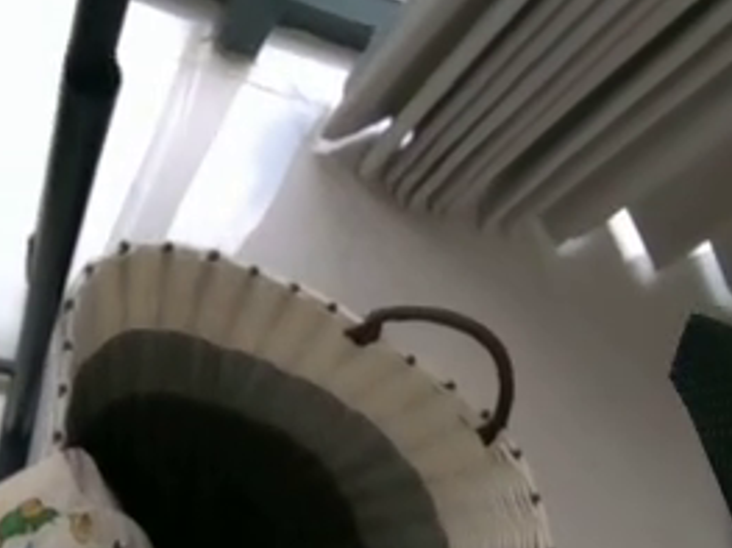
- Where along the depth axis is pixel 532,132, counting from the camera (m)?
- ~1.308 metres
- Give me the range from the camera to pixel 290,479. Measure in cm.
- ~111.9 centimetres
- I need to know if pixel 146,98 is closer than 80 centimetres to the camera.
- No
